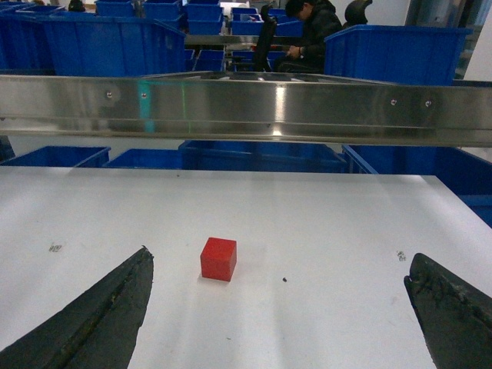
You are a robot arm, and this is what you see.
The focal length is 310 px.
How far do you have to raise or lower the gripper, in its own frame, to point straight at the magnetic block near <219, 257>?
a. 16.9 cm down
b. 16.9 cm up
a.
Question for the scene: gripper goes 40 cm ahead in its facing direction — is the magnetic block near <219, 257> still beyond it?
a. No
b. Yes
a.
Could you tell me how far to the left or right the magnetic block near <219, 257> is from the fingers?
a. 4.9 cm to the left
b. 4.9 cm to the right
a.
